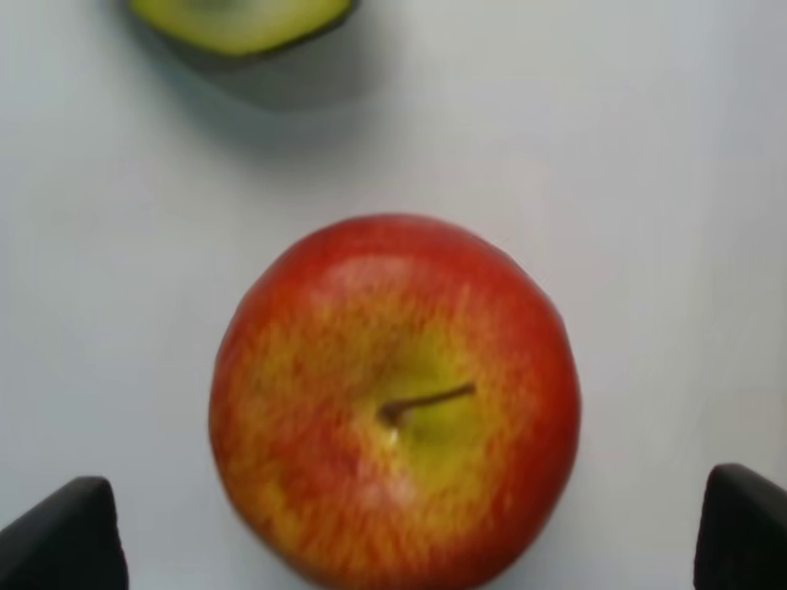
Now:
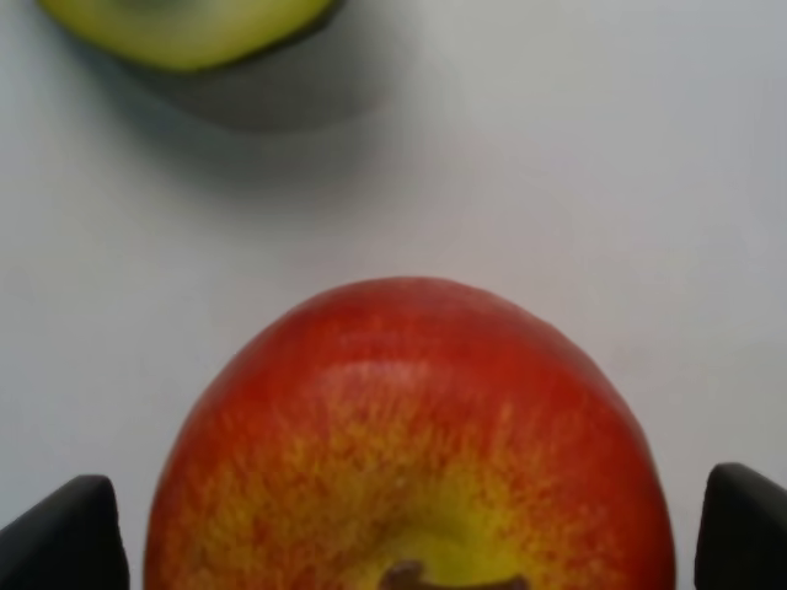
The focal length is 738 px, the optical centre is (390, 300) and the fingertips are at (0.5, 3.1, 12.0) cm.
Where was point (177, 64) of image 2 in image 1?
[230, 49]
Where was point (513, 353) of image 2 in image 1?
[472, 255]
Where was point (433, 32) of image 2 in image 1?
[421, 35]
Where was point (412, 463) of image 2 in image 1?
[402, 322]
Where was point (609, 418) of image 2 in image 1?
[534, 300]
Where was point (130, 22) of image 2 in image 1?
[195, 17]
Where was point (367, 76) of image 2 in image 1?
[368, 68]
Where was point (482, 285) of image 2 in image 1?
[450, 220]
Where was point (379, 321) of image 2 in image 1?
[380, 230]
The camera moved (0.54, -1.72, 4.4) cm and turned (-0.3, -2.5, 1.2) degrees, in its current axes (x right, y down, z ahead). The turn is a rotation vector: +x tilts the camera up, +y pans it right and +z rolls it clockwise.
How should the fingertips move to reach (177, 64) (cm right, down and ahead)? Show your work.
In image 1: (230, 49)
Lens distortion: small
Without the rotation = (230, 49) rotated by (0.3, 2.5, -1.2) degrees = (258, 50)
Shift in x = 258 - 177 = 81 px
Pixels from centre = 258 - 390 = -132 px
Depth = (focal length × move right - pixels from centre × move ahead) / shift = (738 × 0.54 - (-132) × 4.4) / 81 = (398.52 - (-580.8)) / 81 = 979.32 / 81 = 12.1 cm
Right of the camera = (x - centre x) × depth / focal length = (177 - 390) × 12.1 / 738 = -3.5 cm
Down from the camera = (y - centre y) × depth / focal length = (64 - 300) × 12.1 / 738 = -3.9 cm
From the fingertips = (right, down, depth) - fingertips = (-3.5, -3.9, 12.1) - (0.5, 3.1, 12.0) = (-4.0, -7.0, 0.1) cm
Between the fingers? no
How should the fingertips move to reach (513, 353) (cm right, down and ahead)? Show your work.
In image 1: (472, 255)
Lens distortion: small
Without the rotation = (472, 255) rotated by (0.3, 2.5, -1.2) degrees = (504, 249)
Shift in y = 249 - 353 = -104 px
Pixels from centre = 249 - 300 = -51 px
Depth = (focal length × move down - pixels from centre × move ahead) / shift = (738 × (-1.72) - (-51) × 4.4) / (-104) = (-1269.36 - (-224.4)) / (-104) = -1044.96 / (-104) = 10.0 cm
Right of the camera = (x - centre x) × depth / focal length = (513 - 390) × 10.0 / 738 = 1.7 cm
Down from the camera = (y - centre y) × depth / focal length = (353 - 300) × 10.0 / 738 = 0.7 cm
From the fingertips = (right, down, depth) - fingertips = (1.7, 0.7, 10.0) - (0.5, 3.1, 12.0) = (1.2, -2.4, -2.0) cm
Between the fingers? no
